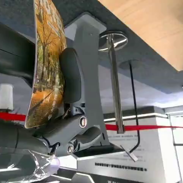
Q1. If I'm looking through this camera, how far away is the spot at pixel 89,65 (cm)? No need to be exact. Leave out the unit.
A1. 132

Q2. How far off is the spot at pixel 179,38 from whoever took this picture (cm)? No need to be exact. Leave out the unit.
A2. 40

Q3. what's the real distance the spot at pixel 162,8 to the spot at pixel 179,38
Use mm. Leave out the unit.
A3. 121

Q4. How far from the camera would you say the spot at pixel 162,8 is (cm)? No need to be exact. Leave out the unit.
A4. 31

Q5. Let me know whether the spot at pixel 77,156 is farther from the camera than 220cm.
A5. no

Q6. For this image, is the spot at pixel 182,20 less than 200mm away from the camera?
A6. no

